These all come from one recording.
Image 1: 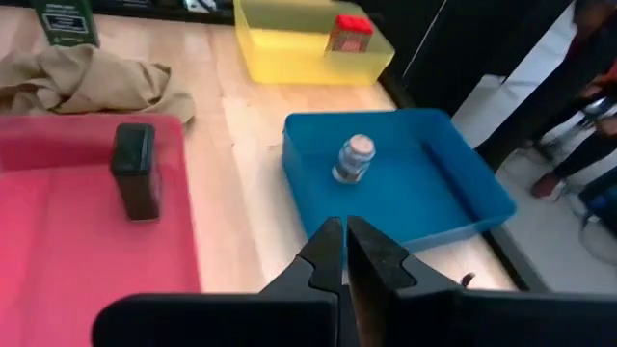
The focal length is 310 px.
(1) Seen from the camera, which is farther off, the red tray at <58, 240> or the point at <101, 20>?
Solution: The point at <101, 20>, by depth.
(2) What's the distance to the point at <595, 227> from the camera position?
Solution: About 1.796 m from the camera.
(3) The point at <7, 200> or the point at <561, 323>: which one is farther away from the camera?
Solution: The point at <7, 200>, I'd say.
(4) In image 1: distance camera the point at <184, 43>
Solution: I'd say 0.512 m.
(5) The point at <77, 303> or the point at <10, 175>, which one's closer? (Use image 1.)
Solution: Looks like the point at <77, 303>.
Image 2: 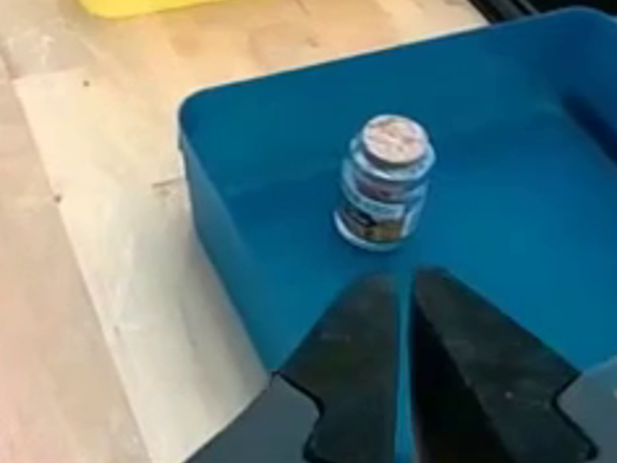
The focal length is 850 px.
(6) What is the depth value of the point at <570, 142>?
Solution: 0.481 m or so.
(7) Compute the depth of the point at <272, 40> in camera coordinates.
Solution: Depth: 0.507 m.
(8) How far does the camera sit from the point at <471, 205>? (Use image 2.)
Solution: Approximately 0.441 m.
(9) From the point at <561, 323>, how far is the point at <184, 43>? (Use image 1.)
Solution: approx 0.582 m
